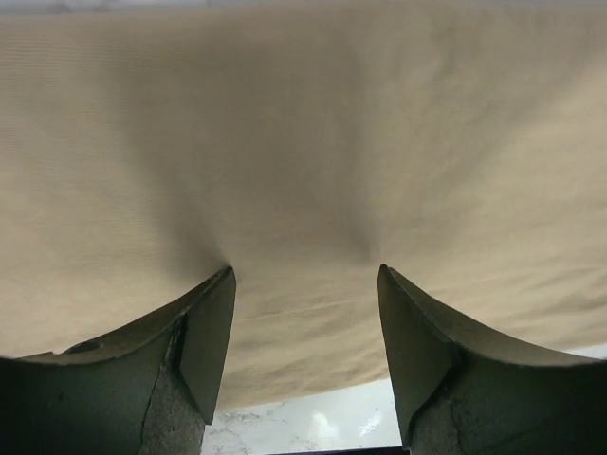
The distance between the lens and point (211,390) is 11.3cm.
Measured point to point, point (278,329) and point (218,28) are 14.3cm apart.
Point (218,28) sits 9.9cm from the camera.
